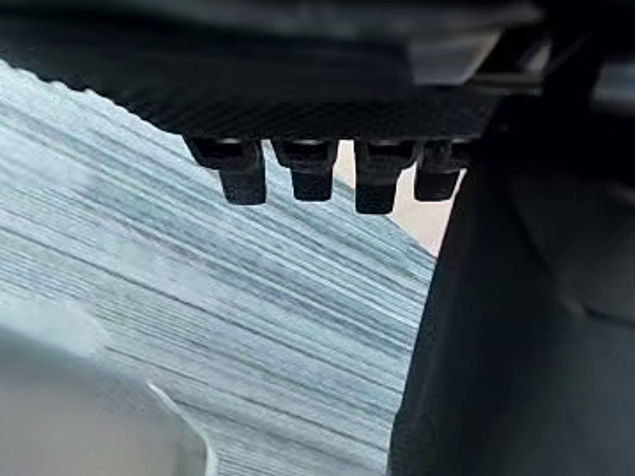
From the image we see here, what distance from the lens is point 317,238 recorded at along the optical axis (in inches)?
22.04

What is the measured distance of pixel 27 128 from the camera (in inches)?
18.95

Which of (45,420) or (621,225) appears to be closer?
(621,225)

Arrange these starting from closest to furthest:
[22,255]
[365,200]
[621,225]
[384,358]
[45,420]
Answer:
[621,225] → [45,420] → [365,200] → [22,255] → [384,358]

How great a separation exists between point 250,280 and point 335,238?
10.6 centimetres

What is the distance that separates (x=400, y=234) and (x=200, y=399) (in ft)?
0.929

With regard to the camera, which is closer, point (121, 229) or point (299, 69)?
point (299, 69)

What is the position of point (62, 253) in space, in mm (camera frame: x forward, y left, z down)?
(464, 217, 15)

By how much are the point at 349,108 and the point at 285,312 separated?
1.536 ft

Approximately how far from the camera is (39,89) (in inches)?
19.37

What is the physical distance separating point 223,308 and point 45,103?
9.28 inches

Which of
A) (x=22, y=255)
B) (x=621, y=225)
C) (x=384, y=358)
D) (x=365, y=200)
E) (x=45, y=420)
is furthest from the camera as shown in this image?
(x=384, y=358)

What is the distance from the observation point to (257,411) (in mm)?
485

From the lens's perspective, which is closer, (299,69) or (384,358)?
(299,69)

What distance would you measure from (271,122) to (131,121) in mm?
483

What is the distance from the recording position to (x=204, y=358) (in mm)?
481

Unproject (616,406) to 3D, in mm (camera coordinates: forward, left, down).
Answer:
(44, -26, 15)

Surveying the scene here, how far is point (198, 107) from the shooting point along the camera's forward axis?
0.221 ft

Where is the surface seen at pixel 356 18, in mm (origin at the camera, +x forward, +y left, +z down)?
(48, -3, -19)

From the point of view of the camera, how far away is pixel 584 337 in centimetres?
4.3

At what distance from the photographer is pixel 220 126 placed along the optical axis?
7.5 cm

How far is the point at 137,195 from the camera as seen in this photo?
50.0 centimetres

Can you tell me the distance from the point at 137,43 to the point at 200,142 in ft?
0.200
